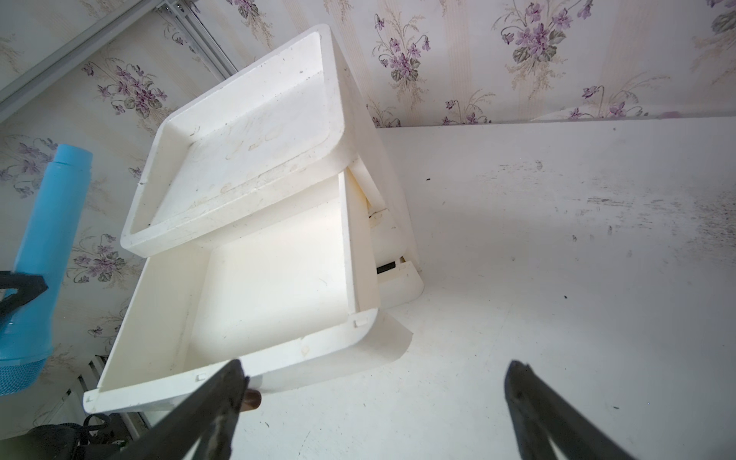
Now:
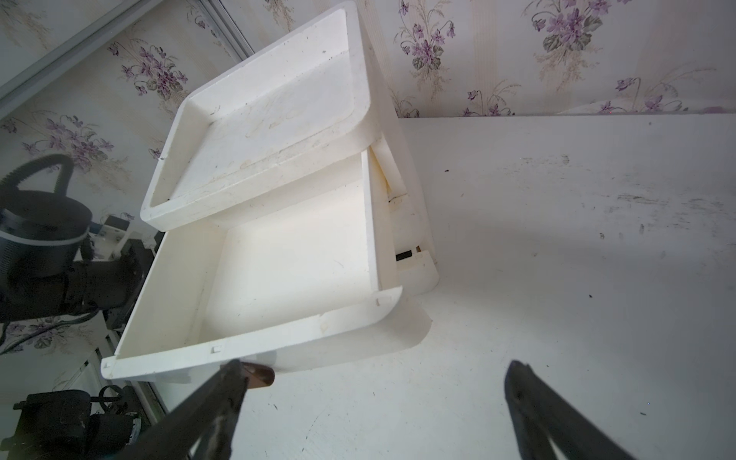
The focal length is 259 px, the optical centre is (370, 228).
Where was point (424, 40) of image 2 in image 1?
[401, 54]
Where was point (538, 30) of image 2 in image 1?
[508, 43]
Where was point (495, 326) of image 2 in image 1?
[479, 330]
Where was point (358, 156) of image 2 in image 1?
[335, 177]
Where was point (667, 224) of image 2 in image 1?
[633, 224]
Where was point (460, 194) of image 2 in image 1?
[442, 202]
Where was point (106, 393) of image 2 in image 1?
[91, 422]
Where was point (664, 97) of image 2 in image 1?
[626, 103]
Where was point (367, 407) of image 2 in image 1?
[358, 418]
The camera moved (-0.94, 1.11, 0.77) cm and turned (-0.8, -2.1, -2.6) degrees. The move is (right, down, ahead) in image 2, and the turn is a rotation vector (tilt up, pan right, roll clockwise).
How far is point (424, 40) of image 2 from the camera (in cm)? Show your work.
In image 1: (401, 54)
Lens distortion: small, but non-square pixels can throw off triangulation
Depth by eye ≈ 50.4 cm
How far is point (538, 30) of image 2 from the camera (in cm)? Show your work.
In image 1: (508, 43)
Lens distortion: small, but non-square pixels can throw off triangulation
Depth by eye ≈ 41.3 cm
